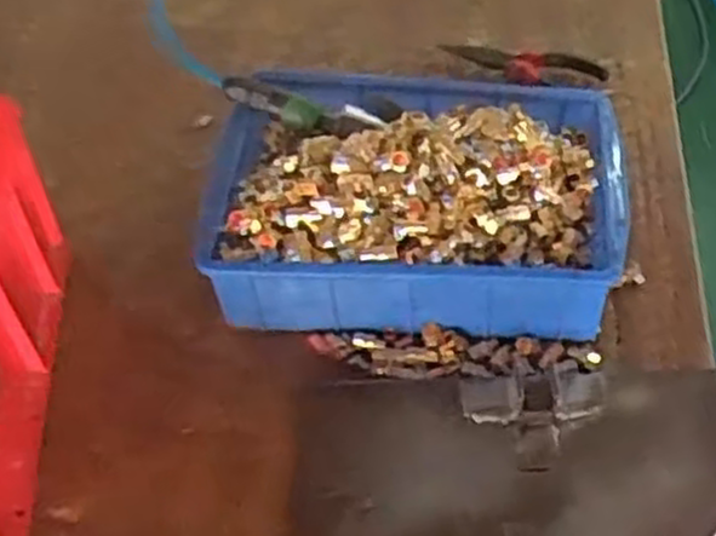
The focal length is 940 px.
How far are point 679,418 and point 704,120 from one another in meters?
1.35

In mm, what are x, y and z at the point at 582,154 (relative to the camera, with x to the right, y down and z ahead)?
(171, -88, 704)

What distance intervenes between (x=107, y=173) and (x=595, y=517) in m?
0.51

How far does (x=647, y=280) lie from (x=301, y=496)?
0.32m

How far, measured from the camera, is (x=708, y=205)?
5.865 feet

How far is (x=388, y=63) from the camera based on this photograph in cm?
90.7

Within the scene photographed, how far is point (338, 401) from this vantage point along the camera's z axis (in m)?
0.64

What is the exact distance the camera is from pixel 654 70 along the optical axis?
88.7 cm

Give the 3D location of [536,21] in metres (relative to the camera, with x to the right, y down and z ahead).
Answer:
(0.180, -0.250, 0.934)

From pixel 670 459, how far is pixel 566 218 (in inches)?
7.40

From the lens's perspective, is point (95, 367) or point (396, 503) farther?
point (95, 367)

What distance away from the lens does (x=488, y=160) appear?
0.67 m

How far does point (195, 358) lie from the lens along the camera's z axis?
2.318 ft

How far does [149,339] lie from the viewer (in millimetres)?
708

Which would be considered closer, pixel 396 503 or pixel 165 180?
pixel 396 503

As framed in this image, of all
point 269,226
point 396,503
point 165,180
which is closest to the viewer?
point 396,503

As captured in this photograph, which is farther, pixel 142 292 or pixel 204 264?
pixel 142 292

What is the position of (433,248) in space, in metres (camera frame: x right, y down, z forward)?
(0.052, -0.013, 0.641)

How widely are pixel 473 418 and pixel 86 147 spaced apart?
1.424 ft

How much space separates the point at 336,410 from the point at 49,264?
0.825ft

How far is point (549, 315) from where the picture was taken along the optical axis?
64.9 centimetres

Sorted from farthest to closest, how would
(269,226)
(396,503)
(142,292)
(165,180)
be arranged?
(165,180) > (142,292) > (269,226) > (396,503)

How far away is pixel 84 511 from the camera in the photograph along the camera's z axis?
62.7cm
